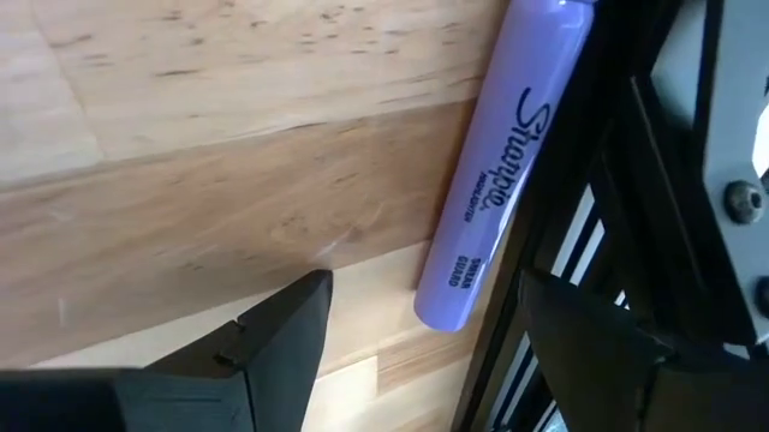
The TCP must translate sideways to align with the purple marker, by 1.7 centimeters right.
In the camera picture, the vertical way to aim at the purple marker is up.
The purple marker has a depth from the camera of 9.5 centimeters.
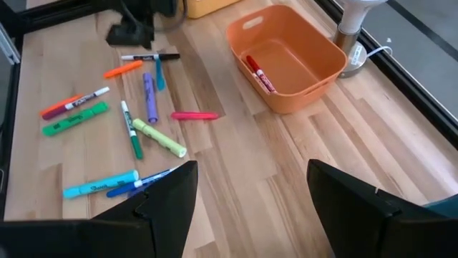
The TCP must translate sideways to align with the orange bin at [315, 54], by 14.3 centimeters right.
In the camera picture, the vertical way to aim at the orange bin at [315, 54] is up.
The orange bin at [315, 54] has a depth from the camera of 44.0 centimeters.
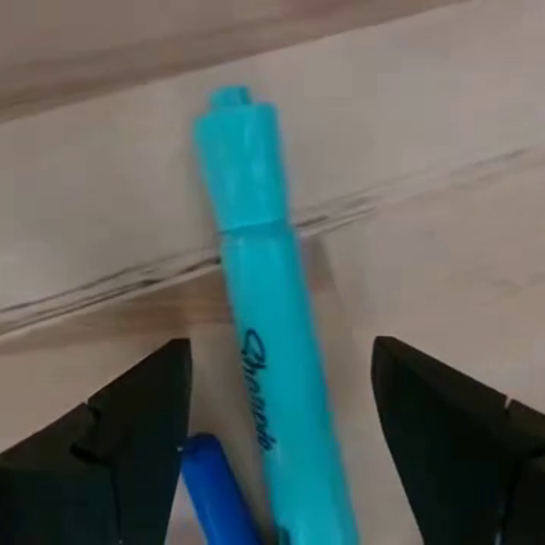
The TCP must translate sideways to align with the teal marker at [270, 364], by 0.4 centimeters left.
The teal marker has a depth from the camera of 10.4 centimeters.
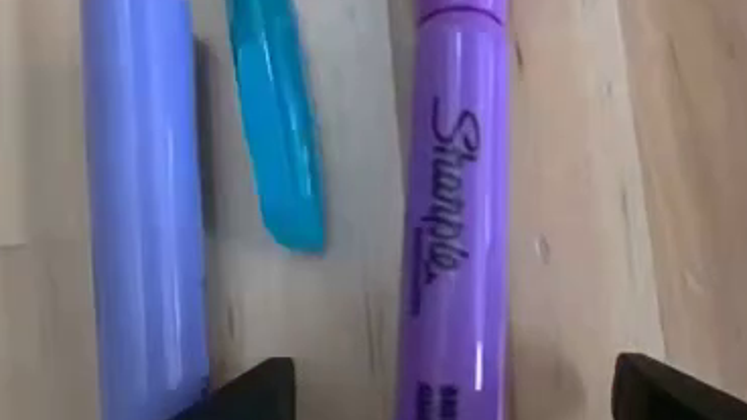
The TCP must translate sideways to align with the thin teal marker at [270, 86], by 3.2 centimeters left.
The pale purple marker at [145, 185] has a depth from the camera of 9.8 centimeters.
